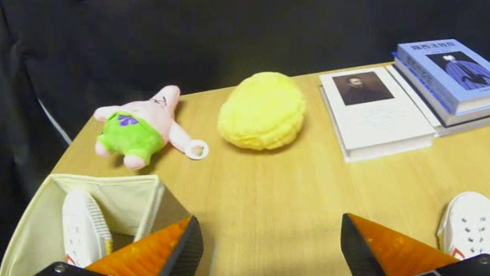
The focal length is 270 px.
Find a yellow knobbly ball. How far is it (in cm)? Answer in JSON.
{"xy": [262, 111], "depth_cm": 42.5}
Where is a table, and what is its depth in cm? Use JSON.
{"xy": [270, 189], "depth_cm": 39.3}
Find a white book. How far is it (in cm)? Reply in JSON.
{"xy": [375, 112], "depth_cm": 46.0}
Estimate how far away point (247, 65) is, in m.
0.770
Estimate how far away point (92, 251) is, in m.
0.199
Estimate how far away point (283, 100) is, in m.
0.438
